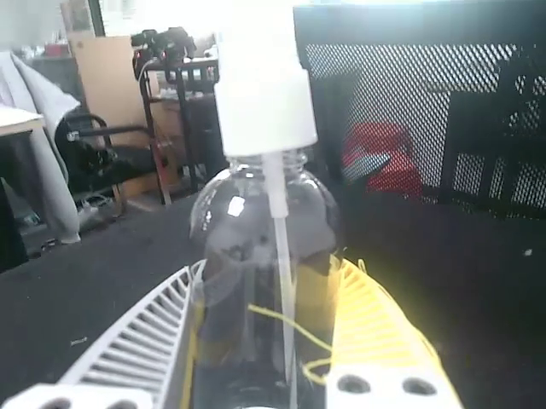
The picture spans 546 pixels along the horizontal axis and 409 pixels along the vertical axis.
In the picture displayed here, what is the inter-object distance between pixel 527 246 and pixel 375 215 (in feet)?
0.455

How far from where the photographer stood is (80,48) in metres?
2.499

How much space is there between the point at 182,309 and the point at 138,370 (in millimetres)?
20

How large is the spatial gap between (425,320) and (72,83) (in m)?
3.057

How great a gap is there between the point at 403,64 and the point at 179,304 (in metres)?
0.329

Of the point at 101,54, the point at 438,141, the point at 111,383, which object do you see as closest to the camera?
the point at 111,383

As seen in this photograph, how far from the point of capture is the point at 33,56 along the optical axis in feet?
9.050

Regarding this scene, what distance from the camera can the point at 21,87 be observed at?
1492 mm

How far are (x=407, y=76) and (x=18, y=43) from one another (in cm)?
312.5

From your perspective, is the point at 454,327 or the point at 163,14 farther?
the point at 163,14

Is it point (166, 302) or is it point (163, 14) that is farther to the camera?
point (163, 14)

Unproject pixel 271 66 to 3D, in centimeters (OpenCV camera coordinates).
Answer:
(0.2, -3.0, 8.7)

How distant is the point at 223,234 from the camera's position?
0.315 ft

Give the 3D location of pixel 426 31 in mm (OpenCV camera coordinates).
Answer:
(135, -139, 320)

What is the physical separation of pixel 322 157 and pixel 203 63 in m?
2.085

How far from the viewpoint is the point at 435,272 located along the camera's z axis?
0.324 metres

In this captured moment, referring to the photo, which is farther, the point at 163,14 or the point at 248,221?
the point at 163,14

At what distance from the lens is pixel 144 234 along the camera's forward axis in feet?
1.337

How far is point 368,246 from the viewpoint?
36.5 cm

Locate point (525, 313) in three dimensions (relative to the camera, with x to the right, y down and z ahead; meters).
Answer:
(0.187, 0.081, 0.275)

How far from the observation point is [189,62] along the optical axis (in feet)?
8.057

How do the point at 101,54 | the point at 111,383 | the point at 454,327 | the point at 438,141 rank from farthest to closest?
the point at 101,54
the point at 438,141
the point at 454,327
the point at 111,383

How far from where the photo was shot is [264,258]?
0.308 feet
